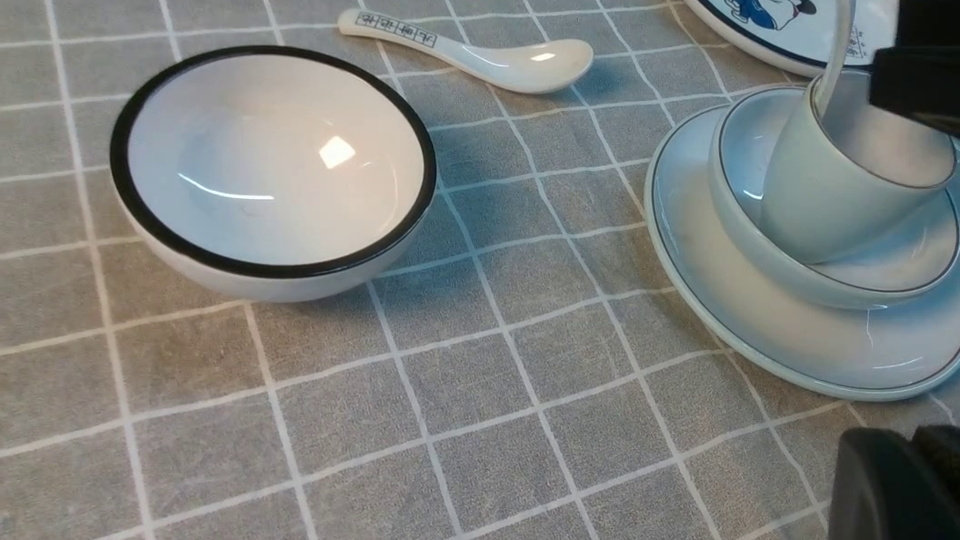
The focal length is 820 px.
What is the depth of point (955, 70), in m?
0.302
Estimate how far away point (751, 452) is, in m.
0.352
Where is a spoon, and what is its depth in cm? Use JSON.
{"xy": [527, 69], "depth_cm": 42.8}
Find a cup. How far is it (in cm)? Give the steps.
Location: (834, 201)
Opposite edges: (782, 129), (902, 221)
Size in pixels = sqrt((902 - 782)^2 + (221 - 129)^2) = 151 px
True size: about 6.6 cm
Depth = focal length * true size / size in pixels = 820 * 6.6 / 151 = 35.8 cm
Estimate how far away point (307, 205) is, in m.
0.329
